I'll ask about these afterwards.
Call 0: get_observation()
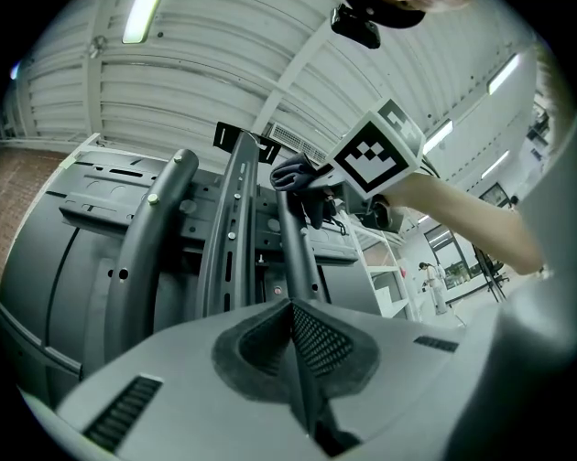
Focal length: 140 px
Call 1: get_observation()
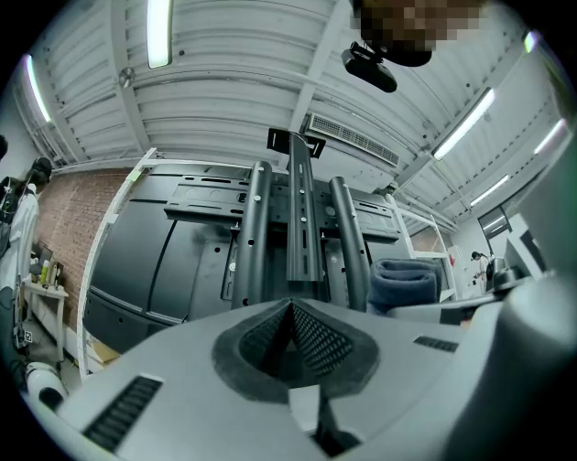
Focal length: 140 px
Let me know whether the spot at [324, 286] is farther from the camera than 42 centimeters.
Nope.
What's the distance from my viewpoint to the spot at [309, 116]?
Around 121.0 centimeters.
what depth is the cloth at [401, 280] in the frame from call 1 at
Around 9.7 centimeters.
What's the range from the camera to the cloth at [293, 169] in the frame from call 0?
Around 20.5 centimeters.
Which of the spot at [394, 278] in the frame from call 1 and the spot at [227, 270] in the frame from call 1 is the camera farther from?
The spot at [227, 270] in the frame from call 1.
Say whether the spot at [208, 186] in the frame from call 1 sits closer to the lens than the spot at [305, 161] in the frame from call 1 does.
Yep.
